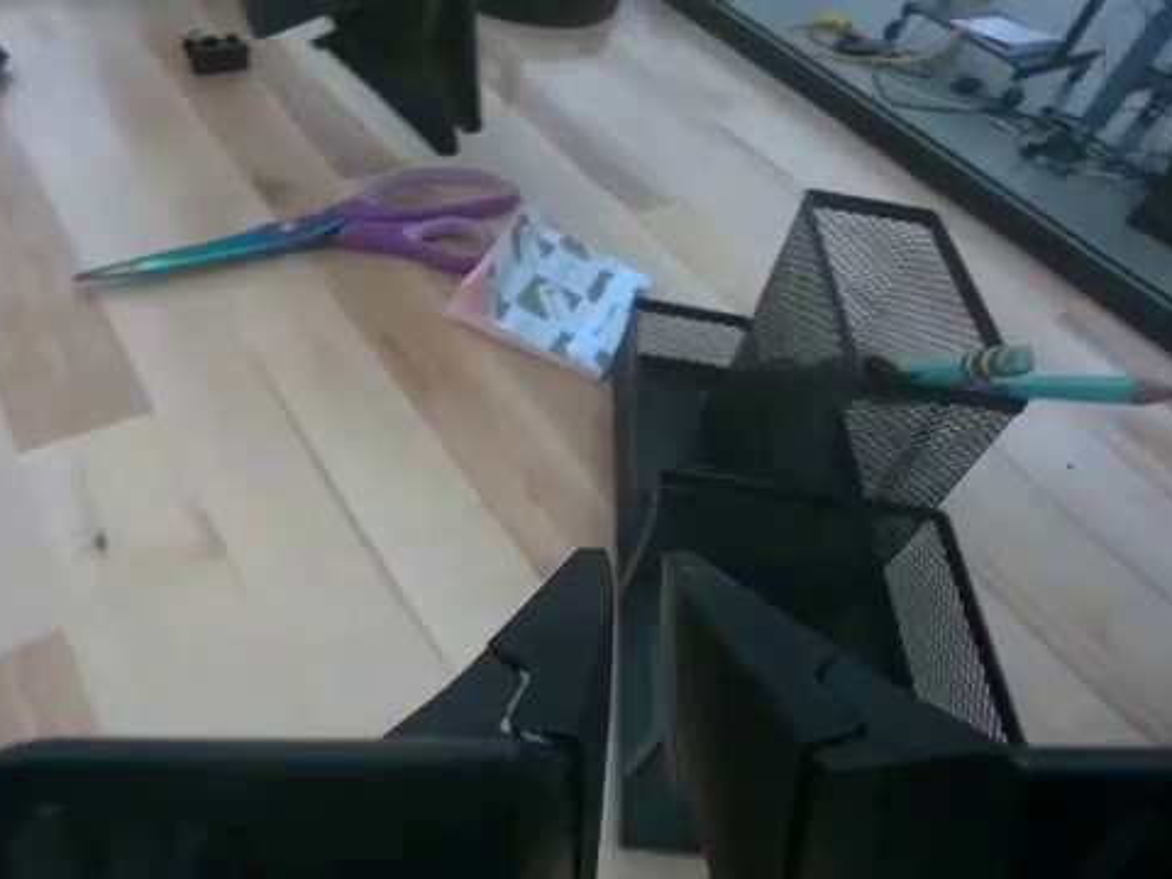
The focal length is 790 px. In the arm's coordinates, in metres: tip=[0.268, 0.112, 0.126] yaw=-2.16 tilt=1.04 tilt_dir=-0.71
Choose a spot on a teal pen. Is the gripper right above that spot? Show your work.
Teal pen: at (1087, 389)
Going straight down, the gripper lands at: (497, 829)
Error right in the picture ≈ 0.130 m
Error up in the picture ≈ 0.081 m
Picture right, in the arm's axes = (cos(yaw), sin(yaw)) = (cos(-2.16), sin(-2.16)) = (-0.556, -0.831)
Picture up, in the arm's axes = (-sin(yaw), cos(yaw)) = (0.831, -0.556)
Move = error right · picture right + error up · picture up = 0.130 · (-0.556, -0.831) + 0.081 · (0.831, -0.556) = (-0.005, -0.153) m
New position = tip + move = (0.268, 0.112) + (-0.005, -0.153) = (0.263, -0.041) m
Distance to move = √((-0.005)² + (-0.153)²) = 0.153 m
Lined up (within 0.02 m)? 0.153 ≥ 0.02, so no
